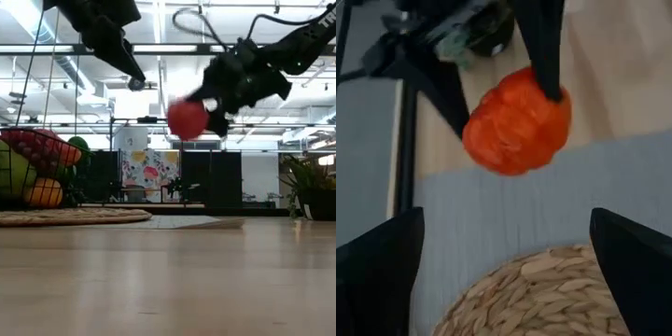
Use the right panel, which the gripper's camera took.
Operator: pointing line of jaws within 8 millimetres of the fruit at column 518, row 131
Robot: No.
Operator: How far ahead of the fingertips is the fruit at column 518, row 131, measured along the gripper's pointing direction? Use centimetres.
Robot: 8 centimetres.
